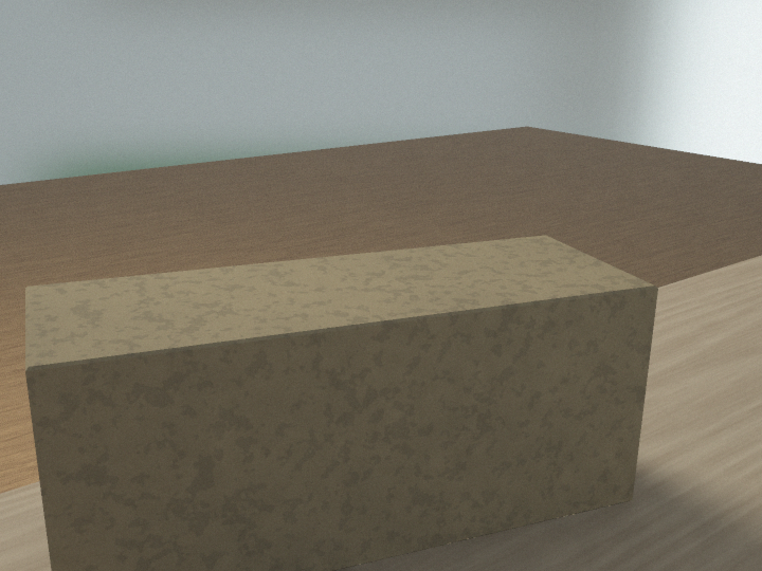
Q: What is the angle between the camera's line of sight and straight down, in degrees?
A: ~71 deg
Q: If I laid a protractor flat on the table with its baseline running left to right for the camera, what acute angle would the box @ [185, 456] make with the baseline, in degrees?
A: ~22 deg
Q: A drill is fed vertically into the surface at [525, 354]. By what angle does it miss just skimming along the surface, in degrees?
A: ~0 deg
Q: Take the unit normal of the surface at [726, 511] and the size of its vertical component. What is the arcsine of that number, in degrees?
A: ~90 deg
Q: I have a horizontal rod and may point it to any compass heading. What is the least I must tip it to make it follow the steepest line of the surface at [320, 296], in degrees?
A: ~0 deg
